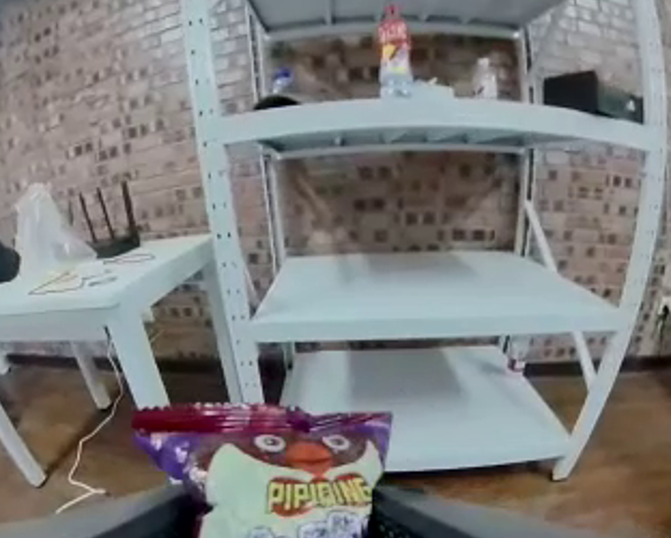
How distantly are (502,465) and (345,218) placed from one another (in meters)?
1.070

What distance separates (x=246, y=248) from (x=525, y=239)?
44.62 inches

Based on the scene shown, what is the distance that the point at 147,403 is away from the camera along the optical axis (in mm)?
595

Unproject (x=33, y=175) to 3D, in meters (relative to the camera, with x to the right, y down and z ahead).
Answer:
(-1.587, -0.588, 1.329)

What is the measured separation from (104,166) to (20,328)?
41.22 inches

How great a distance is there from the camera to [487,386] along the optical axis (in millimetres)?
1111

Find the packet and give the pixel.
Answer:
(289, 536)

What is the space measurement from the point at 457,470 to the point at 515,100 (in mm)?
1344

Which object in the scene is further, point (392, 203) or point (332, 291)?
point (392, 203)

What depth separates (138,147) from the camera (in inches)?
50.61

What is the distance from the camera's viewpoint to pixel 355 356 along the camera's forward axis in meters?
1.341

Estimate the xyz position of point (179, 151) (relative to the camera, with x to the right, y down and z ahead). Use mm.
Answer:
(-643, -520, 1285)

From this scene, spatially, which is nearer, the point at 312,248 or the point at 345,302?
the point at 345,302

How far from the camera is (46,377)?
1.529 m

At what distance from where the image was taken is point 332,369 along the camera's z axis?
4.102 ft

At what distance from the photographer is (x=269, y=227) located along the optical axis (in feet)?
4.043

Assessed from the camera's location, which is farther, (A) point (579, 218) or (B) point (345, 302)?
(A) point (579, 218)

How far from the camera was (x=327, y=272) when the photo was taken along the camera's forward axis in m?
1.046
